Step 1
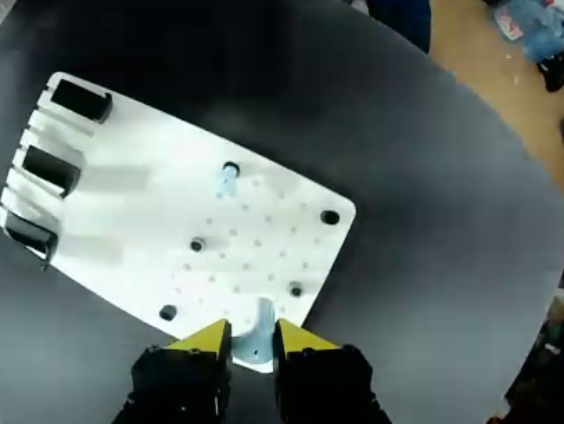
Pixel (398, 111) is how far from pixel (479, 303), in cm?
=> It comes to 22.1 cm.
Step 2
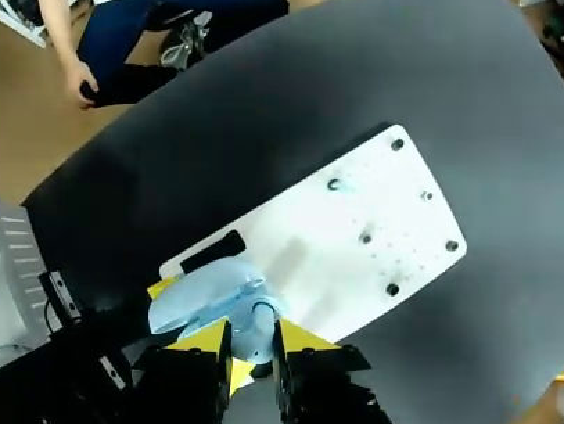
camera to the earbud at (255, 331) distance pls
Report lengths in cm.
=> It's 10.5 cm away.
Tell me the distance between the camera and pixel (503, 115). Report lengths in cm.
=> About 28.5 cm from the camera.
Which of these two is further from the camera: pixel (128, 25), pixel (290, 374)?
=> My answer is pixel (128, 25).
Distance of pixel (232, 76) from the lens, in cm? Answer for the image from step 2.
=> It's about 30.0 cm away.
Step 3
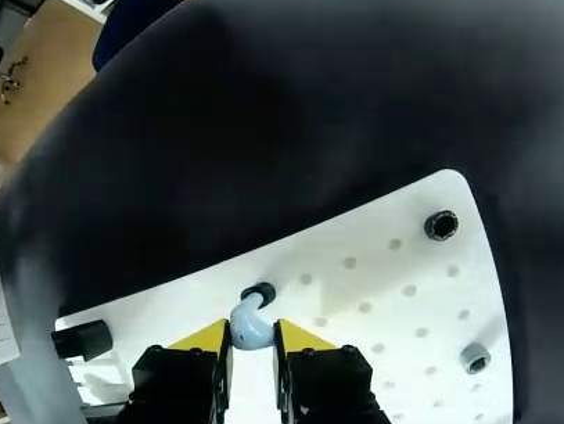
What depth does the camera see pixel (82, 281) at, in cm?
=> 17.8 cm or so.
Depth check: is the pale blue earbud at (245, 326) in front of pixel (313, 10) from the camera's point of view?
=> yes
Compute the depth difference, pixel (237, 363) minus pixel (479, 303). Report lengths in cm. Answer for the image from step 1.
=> Approximately -3.6 cm.
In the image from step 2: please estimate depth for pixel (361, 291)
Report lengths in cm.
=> That's 27.8 cm.
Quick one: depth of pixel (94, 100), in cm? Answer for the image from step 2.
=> I'd estimate 64.6 cm.
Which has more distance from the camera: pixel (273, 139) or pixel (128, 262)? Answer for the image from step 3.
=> It's pixel (128, 262).
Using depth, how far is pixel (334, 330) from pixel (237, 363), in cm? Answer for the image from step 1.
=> Best guess: 8.7 cm.
